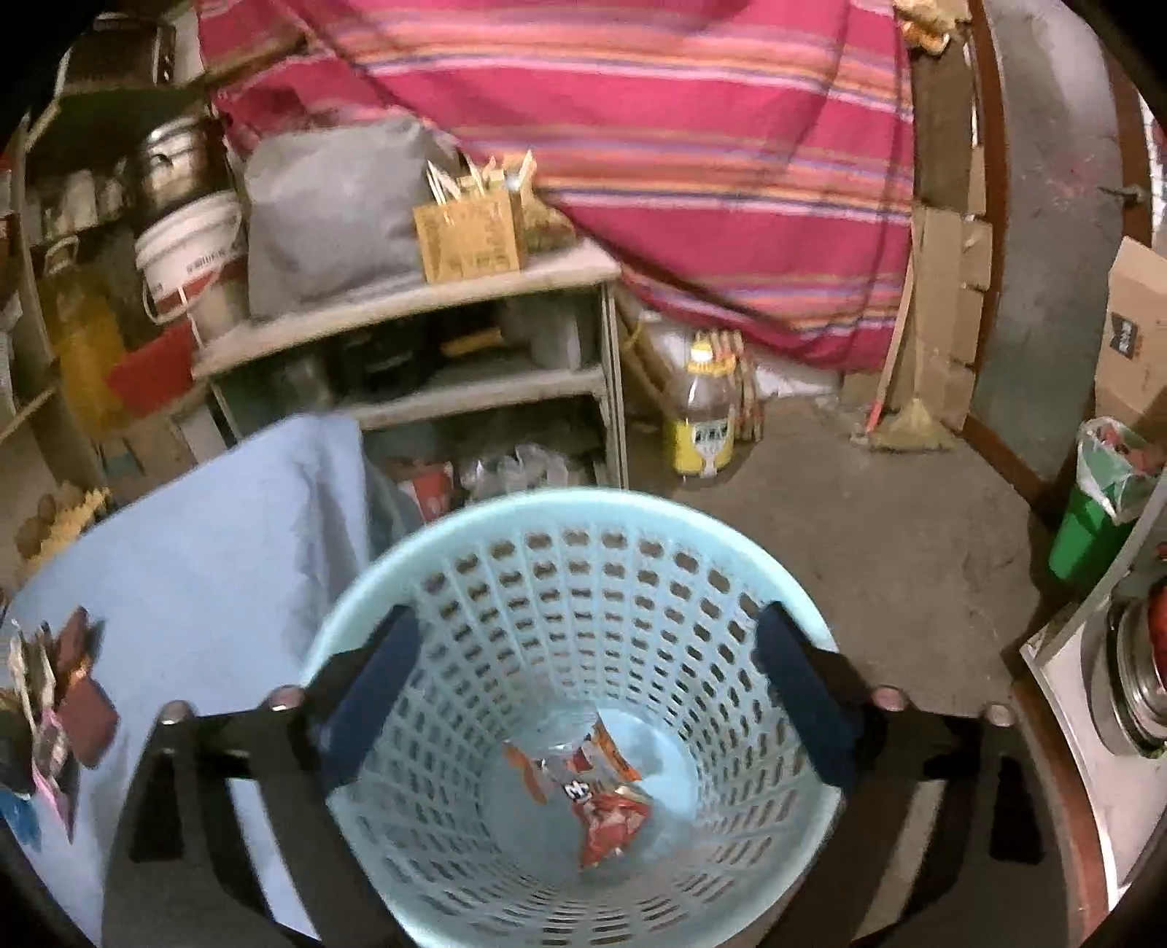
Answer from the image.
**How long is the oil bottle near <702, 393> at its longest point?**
0.318 m.

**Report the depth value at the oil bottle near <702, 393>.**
0.940 m.

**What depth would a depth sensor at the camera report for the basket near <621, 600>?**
0.300 m.

